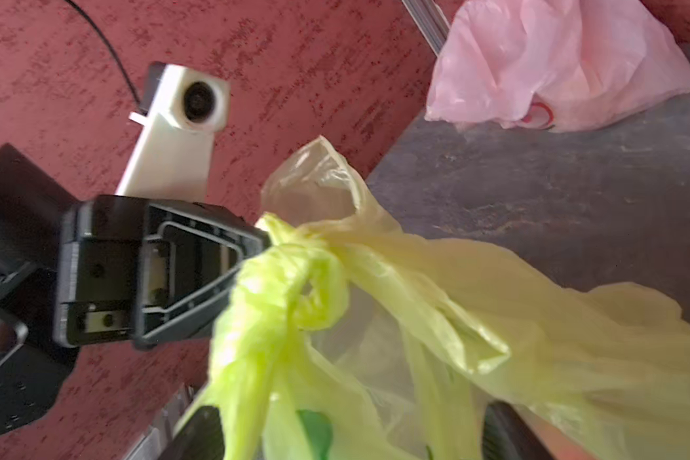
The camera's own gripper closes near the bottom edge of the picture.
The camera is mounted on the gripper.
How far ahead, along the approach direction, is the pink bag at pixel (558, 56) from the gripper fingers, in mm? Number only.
374

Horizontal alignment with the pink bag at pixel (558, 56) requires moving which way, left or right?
right

